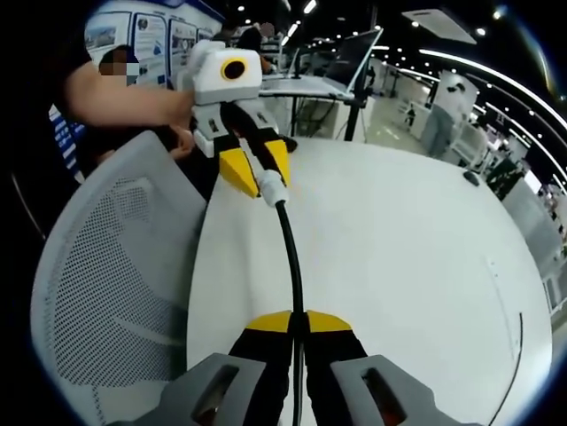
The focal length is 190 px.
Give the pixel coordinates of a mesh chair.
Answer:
[106,266]

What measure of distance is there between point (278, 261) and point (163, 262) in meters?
0.15

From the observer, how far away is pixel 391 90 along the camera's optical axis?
4.00 metres

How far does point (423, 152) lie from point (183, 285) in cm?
385.7

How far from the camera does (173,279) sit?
199mm

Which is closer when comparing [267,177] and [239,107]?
[267,177]

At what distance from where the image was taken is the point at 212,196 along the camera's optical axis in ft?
1.03

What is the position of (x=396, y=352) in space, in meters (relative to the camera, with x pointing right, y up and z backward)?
(0.127, -0.159, -0.156)

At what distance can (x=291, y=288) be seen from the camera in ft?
0.70

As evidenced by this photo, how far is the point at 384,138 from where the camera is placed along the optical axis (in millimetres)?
2804

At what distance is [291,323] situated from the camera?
3.53 inches

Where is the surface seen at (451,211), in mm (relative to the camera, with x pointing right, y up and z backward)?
(413, 22, -351)

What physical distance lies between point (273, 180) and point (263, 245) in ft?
0.42

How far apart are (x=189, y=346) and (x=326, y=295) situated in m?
0.17

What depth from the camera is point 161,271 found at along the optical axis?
187 mm

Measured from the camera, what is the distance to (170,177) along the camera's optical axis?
0.24 m

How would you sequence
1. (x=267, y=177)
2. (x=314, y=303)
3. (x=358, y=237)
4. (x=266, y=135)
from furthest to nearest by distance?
1. (x=358, y=237)
2. (x=314, y=303)
3. (x=266, y=135)
4. (x=267, y=177)

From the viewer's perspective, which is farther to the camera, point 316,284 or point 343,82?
point 343,82
